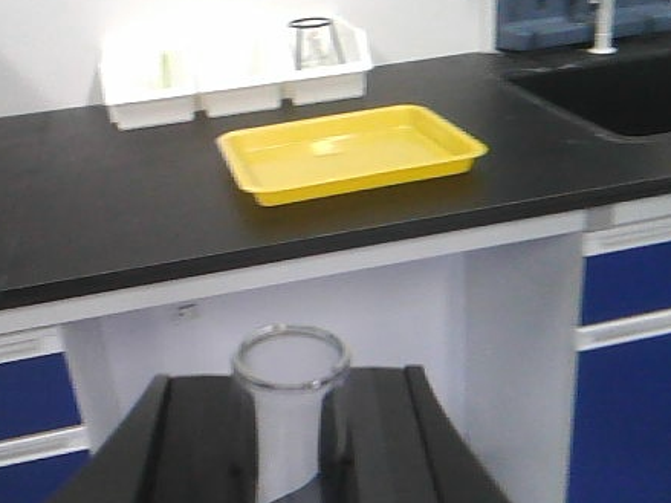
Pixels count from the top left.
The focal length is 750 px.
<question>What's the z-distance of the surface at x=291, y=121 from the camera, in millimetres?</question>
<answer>1276 millimetres</answer>
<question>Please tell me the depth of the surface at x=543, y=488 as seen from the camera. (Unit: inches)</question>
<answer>49.9 inches</answer>
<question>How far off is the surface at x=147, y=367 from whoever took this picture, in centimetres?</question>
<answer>130.1 centimetres</answer>
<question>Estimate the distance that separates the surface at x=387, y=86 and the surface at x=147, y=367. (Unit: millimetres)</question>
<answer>686 millimetres</answer>
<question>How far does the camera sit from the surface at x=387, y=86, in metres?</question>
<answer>1.439 metres</answer>
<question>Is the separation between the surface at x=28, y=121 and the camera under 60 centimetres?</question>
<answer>no</answer>
